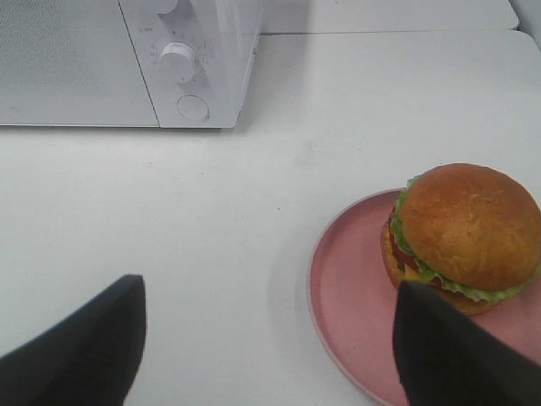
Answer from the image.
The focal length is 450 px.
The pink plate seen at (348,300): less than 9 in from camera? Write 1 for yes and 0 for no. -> 0
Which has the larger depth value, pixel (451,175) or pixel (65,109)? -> pixel (65,109)
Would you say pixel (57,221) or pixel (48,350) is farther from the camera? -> pixel (57,221)
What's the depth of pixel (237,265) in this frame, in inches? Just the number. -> 16.5
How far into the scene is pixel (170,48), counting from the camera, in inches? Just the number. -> 17.7
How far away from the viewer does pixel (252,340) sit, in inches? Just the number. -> 14.6
